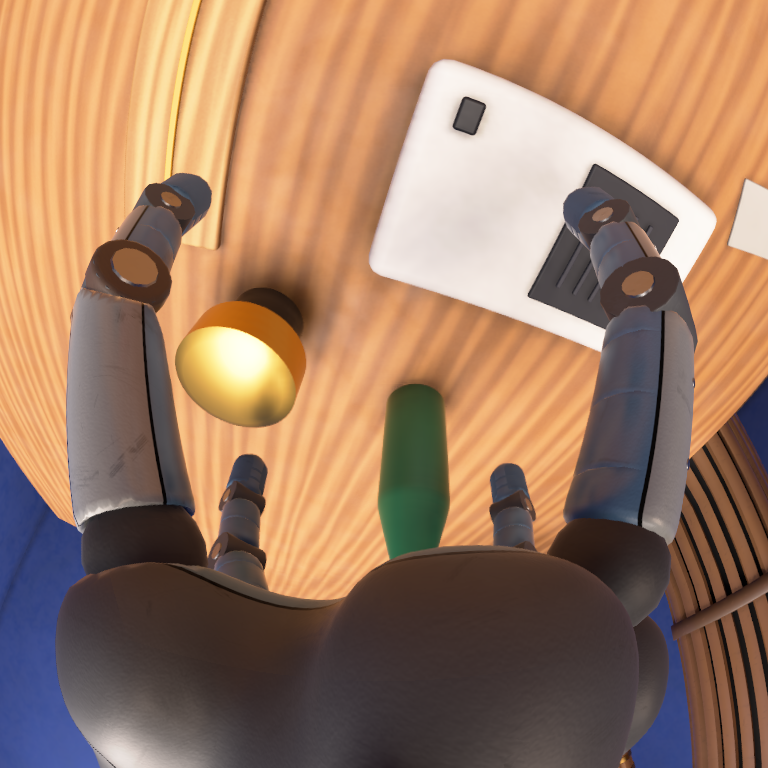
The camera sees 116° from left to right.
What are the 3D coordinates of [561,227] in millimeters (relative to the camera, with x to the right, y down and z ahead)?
(97, -85, 178)

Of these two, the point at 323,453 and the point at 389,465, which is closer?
the point at 389,465

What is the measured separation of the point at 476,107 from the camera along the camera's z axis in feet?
0.454

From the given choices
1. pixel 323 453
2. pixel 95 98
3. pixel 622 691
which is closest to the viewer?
pixel 622 691

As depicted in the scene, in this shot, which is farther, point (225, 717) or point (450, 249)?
point (450, 249)

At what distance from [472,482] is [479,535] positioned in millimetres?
132

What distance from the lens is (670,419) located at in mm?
53

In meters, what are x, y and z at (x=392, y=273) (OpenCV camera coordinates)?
(0.005, -0.063, 0.208)

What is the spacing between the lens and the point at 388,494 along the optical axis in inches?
8.90

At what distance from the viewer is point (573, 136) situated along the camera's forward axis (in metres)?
0.145

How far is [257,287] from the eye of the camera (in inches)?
9.79

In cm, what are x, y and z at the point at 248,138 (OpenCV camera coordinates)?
(-8.0, -14.4, 18.0)

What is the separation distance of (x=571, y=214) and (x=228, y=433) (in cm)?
34.9

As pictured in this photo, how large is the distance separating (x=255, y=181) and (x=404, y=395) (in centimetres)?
18.4

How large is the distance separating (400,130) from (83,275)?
27.8 cm

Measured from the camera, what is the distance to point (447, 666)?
0.024 metres

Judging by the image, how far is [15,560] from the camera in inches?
41.38

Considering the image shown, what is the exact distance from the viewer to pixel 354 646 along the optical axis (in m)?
0.028

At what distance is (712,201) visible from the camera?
0.553 feet

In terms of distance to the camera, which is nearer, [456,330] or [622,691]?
[622,691]

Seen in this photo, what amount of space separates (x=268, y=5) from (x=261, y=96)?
0.191 ft

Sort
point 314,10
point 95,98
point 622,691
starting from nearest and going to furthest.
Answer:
1. point 622,691
2. point 314,10
3. point 95,98

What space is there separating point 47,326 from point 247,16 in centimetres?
34.5
